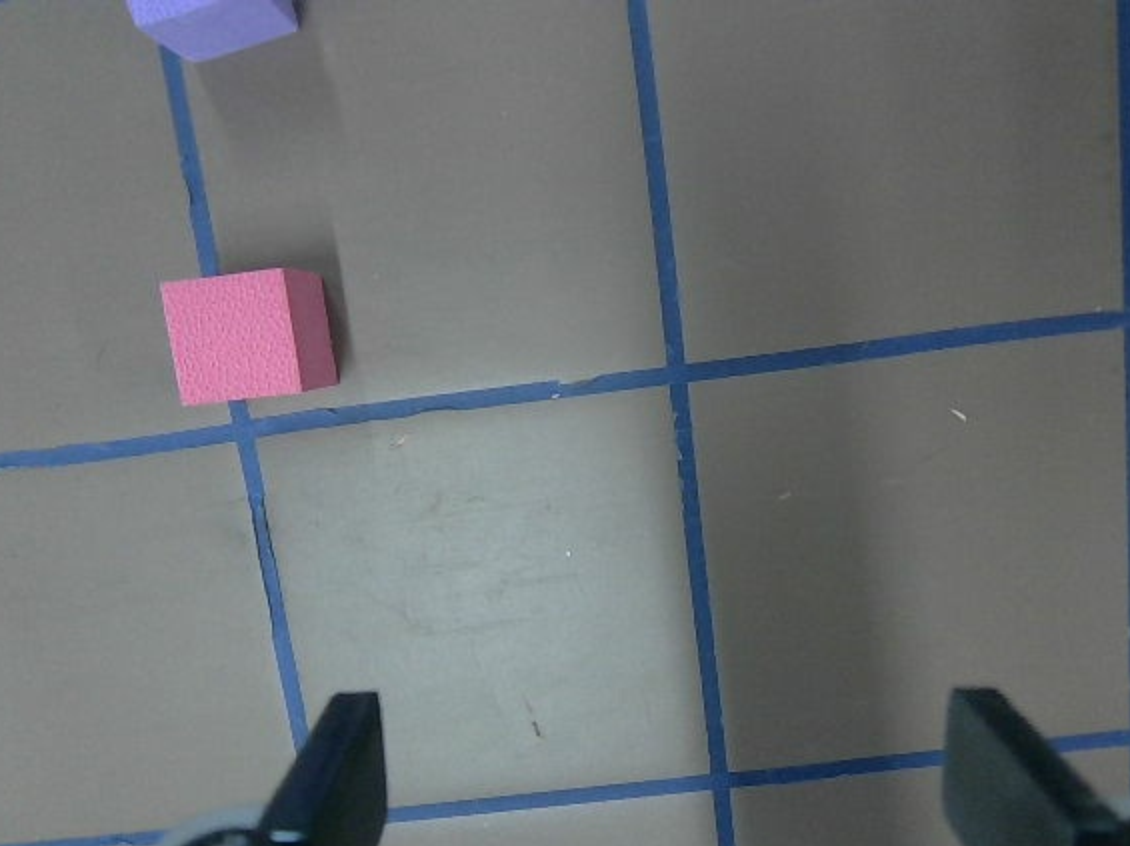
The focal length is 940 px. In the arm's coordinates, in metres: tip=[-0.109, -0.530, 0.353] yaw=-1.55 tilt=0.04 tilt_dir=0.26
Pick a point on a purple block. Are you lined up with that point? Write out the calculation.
Purple block: pixel (241, 31)
Going straight down, the gripper lands at: (639, 440)
Error right in the image ≈ -0.192 m
Error up in the image ≈ 0.208 m
Image right, in the arm's axes = (cos(yaw), sin(yaw)) = (cos(-1.55), sin(-1.55)) = (0.021, -1.000)
Image up, in the arm's axes = (-sin(yaw), cos(yaw)) = (1.000, 0.021)
Move = error right · image right + error up · image up = -0.192 · (0.021, -1.000) + 0.208 · (1.000, 0.021) = (0.204, 0.196) m
New position = tip + move = (-0.109, -0.530) + (0.204, 0.196) = (0.095, -0.334) m
Distance to move = √(0.204² + 0.196²) = 0.283 m
Lined up (within 0.02 m)? 0.283 ≥ 0.02, so no
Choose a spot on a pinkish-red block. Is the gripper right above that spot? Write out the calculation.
Pinkish-red block: pixel (249, 335)
Going straight down, the gripper lands at: (639, 440)
Error right in the image ≈ -0.185 m
Error up in the image ≈ 0.062 m
Image right, in the arm's axes = (cos(yaw), sin(yaw)) = (cos(-1.55), sin(-1.55)) = (0.021, -1.000)
Image up, in the arm's axes = (-sin(yaw), cos(yaw)) = (1.000, 0.021)
Move = error right · image right + error up · image up = -0.185 · (0.021, -1.000) + 0.062 · (1.000, 0.021) = (0.058, 0.186) m
New position = tip + move = (-0.109, -0.530) + (0.058, 0.186) = (-0.051, -0.344) m
Distance to move = √(0.058² + 0.186²) = 0.195 m
Lined up (within 0.02 m)? 0.195 ≥ 0.02, so no
